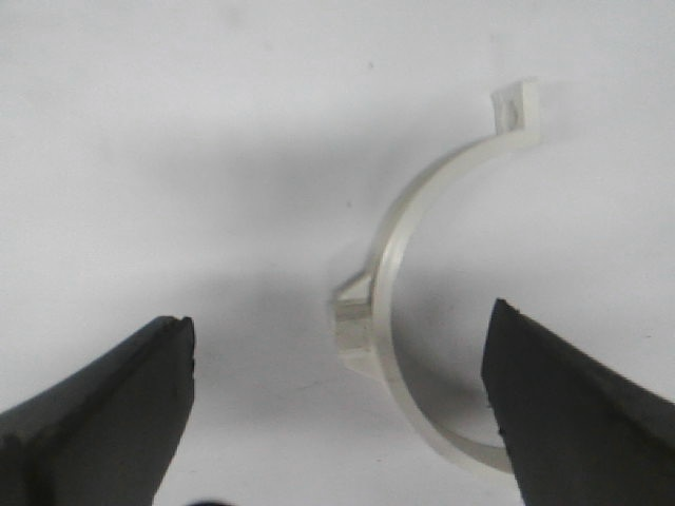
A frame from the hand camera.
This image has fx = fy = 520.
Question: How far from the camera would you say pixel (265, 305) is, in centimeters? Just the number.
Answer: 18.2

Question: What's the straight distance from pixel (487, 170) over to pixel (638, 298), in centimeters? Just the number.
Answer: 8.0

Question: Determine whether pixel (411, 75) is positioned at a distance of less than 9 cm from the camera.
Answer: nope

